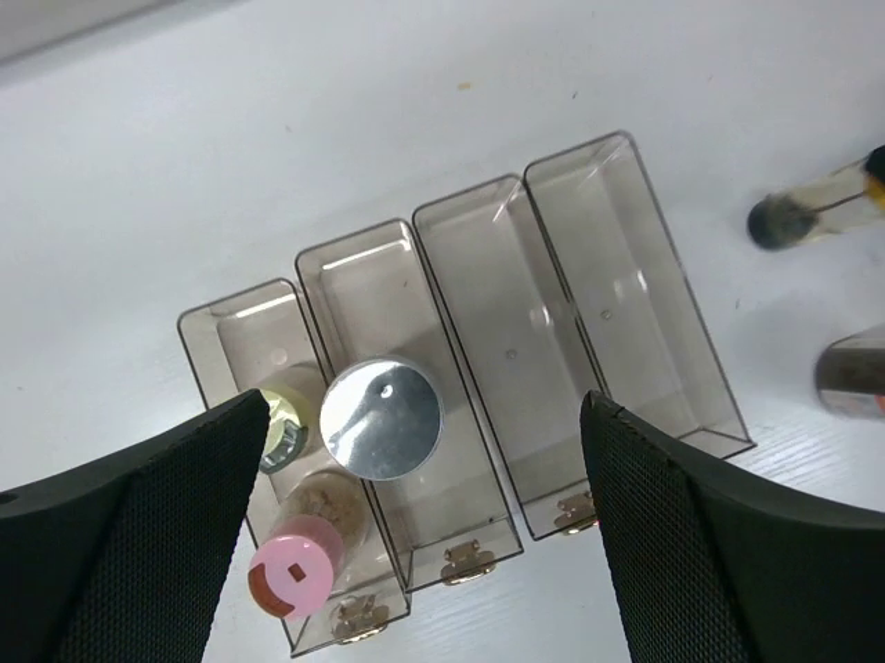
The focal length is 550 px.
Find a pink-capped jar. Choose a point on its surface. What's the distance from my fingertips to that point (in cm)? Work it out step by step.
Where the fingertips would meet: at (420, 397), depth: about 14.9 cm
Pink-capped jar: at (321, 524), depth: about 31.2 cm
Ahead = object depth - fingertip depth = 31.2 - 14.9 = 16.3 cm
Right of the fingertips: about -6.4 cm
Down from the fingertips: about 9.1 cm
Distance = sqrt(ahead^2 + right^2 + down^2) = sqrt(16.3^2 + (-6.4)^2 + 9.1^2) = 19.7 cm
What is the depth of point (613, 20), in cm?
41.9
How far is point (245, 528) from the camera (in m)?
0.396
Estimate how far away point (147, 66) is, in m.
0.400
